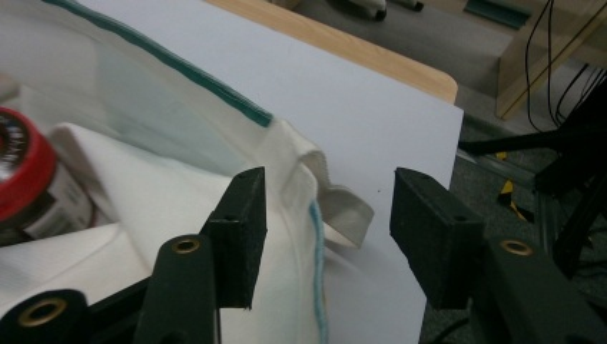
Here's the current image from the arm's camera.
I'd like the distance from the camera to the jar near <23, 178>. 138 millimeters
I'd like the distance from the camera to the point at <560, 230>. 1002 millimeters
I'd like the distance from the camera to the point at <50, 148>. 158 millimeters
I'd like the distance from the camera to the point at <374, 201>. 248 millimeters
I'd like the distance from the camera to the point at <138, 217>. 174 millimeters
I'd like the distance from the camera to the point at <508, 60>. 1486 millimeters
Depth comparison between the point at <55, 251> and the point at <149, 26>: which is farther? the point at <149, 26>
